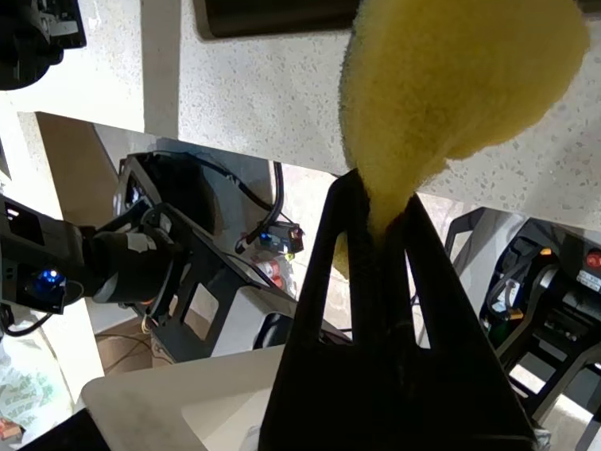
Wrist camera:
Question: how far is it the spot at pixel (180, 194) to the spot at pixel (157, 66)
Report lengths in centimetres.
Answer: 180.7 centimetres

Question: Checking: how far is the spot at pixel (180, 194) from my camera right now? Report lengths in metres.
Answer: 2.317 metres

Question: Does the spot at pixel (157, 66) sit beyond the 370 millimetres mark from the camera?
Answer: yes

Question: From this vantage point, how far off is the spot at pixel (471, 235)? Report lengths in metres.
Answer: 1.065 metres

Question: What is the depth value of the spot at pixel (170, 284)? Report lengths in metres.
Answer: 0.635 metres

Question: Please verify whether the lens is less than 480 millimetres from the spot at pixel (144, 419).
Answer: yes

